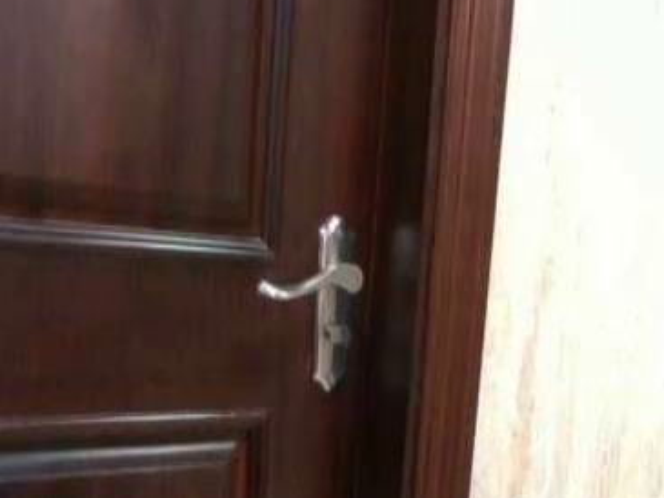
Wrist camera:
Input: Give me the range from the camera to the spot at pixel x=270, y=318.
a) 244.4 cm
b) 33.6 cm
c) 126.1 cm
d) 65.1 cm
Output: d) 65.1 cm
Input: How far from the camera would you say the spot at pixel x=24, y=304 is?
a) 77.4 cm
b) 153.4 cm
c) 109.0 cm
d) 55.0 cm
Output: d) 55.0 cm
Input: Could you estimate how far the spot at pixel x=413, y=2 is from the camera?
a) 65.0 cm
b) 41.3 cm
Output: a) 65.0 cm
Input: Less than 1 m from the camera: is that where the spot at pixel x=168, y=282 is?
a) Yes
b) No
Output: a) Yes
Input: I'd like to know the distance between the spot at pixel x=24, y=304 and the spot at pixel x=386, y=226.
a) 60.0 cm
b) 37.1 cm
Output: b) 37.1 cm
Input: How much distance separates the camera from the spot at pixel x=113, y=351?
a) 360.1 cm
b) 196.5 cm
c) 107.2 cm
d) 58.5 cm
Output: d) 58.5 cm
